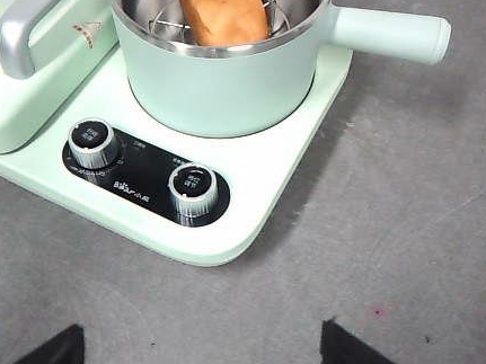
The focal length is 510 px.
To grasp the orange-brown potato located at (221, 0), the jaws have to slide right.
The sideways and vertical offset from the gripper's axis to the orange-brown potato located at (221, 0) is 1 in right and 3 in up.
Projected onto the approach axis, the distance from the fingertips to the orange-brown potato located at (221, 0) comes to 11 in.
